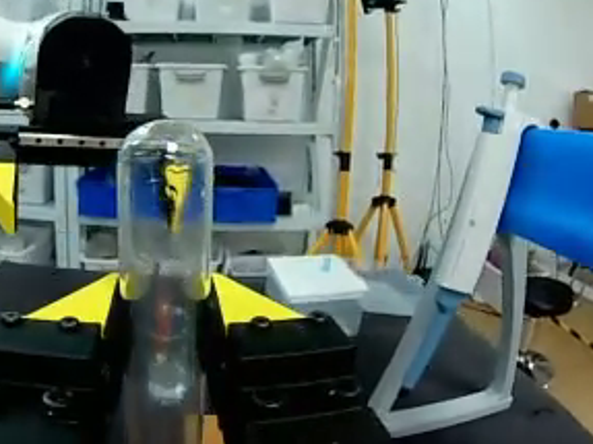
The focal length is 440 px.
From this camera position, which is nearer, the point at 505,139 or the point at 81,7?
the point at 505,139

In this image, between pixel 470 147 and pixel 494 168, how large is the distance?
8.532 ft

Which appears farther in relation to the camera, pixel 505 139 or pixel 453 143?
pixel 453 143

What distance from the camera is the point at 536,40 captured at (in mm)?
2578

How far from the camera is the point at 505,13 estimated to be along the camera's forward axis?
8.145 ft

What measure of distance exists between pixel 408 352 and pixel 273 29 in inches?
64.13

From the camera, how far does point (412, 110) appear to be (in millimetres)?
2471

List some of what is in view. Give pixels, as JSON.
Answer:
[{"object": "test tube", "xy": [164, 240]}]

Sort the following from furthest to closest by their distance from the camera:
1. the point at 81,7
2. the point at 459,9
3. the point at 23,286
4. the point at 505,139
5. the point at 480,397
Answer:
the point at 459,9
the point at 81,7
the point at 23,286
the point at 480,397
the point at 505,139

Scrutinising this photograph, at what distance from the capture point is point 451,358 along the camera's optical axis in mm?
481

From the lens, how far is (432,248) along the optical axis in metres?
2.723

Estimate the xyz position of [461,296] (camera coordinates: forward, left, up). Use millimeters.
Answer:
(280, -114, -54)

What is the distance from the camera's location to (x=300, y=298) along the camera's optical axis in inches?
19.83

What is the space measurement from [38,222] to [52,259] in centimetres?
21.1

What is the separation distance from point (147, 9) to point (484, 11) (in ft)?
6.988

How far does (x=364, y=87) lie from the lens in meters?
2.354

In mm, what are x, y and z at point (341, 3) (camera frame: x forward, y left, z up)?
(1713, -238, 914)

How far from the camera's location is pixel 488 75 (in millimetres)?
2549
